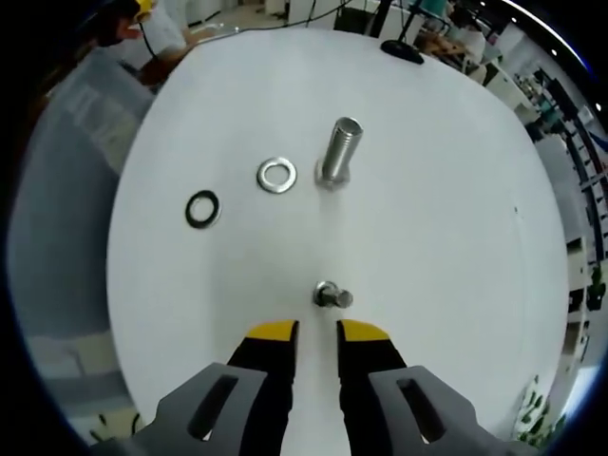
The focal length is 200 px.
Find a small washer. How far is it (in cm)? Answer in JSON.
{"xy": [271, 187], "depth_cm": 16.7}
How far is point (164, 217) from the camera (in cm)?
15.1
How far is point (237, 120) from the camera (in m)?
0.185
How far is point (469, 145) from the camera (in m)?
0.225
